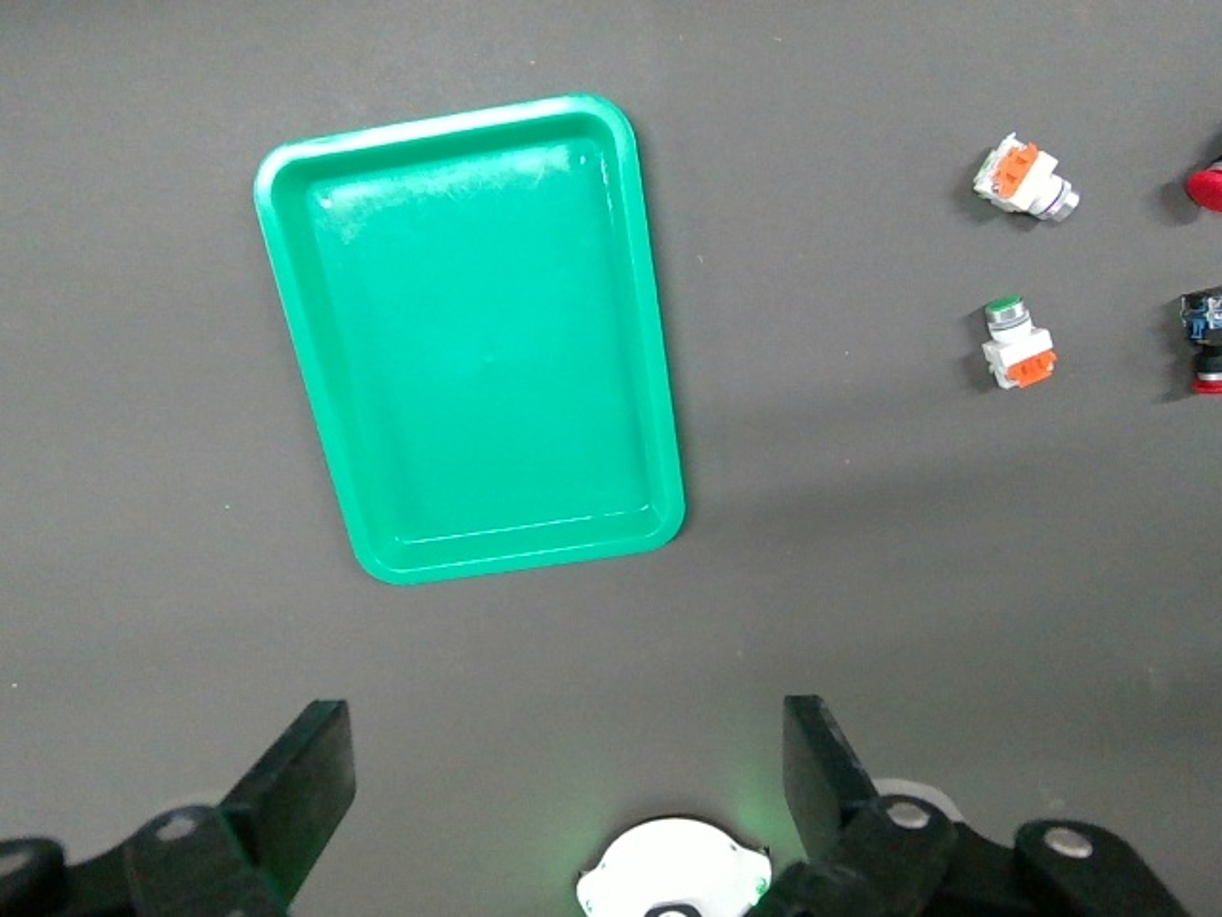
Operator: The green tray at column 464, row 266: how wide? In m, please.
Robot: 0.260 metres
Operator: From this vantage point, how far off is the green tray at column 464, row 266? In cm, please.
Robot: 54.1 centimetres
